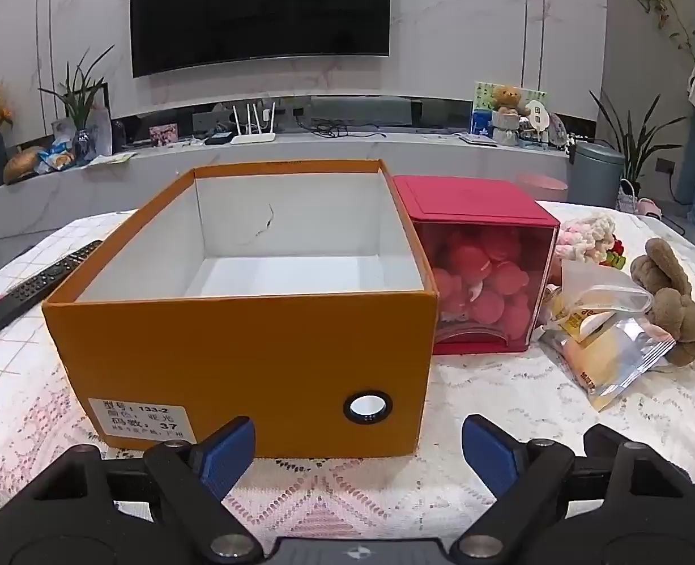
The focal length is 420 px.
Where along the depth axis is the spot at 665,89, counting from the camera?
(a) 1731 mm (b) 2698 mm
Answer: (a)
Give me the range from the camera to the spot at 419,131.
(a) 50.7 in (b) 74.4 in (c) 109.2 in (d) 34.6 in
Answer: (b)
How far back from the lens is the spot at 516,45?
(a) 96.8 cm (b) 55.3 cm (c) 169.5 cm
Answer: (c)
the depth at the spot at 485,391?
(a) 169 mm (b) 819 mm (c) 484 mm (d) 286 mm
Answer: (d)
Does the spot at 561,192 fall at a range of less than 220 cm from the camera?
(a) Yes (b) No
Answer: (a)
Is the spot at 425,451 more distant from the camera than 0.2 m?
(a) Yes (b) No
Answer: (a)
